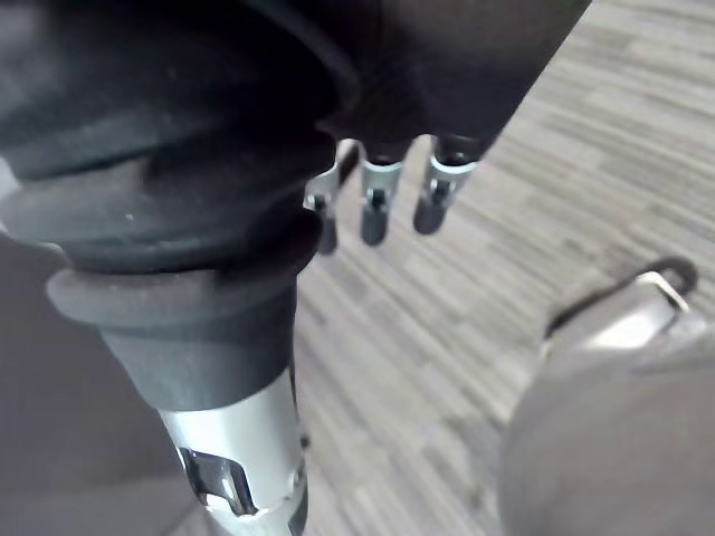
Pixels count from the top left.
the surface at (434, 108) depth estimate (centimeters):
8.1
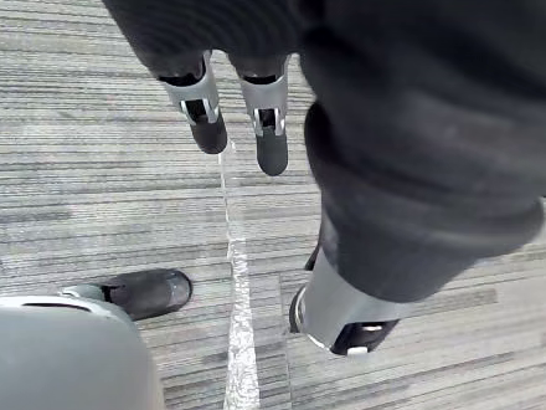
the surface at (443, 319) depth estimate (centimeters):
67.2
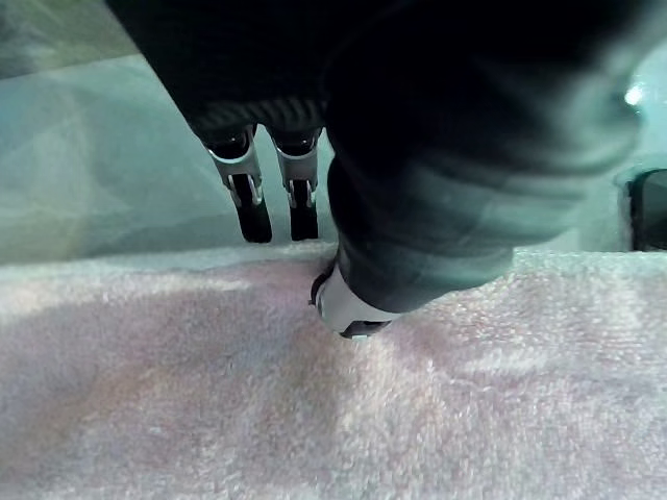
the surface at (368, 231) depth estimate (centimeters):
6.6
